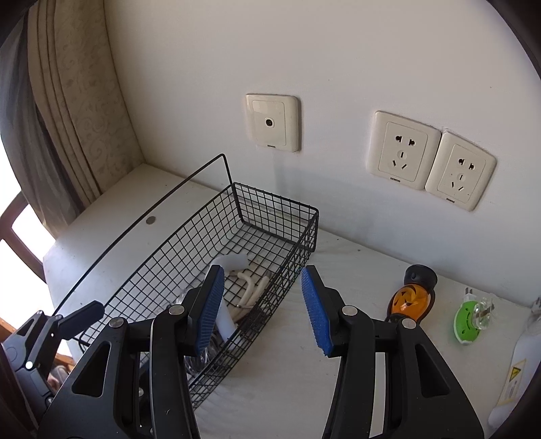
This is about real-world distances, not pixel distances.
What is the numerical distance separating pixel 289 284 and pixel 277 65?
0.30m

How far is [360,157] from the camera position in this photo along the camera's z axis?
0.786 ft

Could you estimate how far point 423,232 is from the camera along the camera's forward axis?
0.791 ft

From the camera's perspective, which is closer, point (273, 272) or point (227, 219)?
point (273, 272)

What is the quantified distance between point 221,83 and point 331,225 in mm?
301

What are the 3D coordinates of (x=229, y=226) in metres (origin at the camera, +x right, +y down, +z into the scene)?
(-0.056, 0.012, 0.365)

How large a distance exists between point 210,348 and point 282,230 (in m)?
0.23

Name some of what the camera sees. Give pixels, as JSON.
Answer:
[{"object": "green round plug", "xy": [468, 319]}]

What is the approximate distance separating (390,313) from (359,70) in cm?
30.3

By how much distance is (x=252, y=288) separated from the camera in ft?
0.89

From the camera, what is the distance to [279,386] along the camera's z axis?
19.4cm

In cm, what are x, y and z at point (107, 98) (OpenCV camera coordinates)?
(-44.7, -35.3, 40.5)

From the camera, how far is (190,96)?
12.84 inches

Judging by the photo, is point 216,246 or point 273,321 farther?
point 216,246

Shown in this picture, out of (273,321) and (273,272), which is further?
(273,272)

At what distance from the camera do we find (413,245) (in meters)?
0.27

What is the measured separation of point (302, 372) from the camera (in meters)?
0.20

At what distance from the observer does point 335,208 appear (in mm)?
319
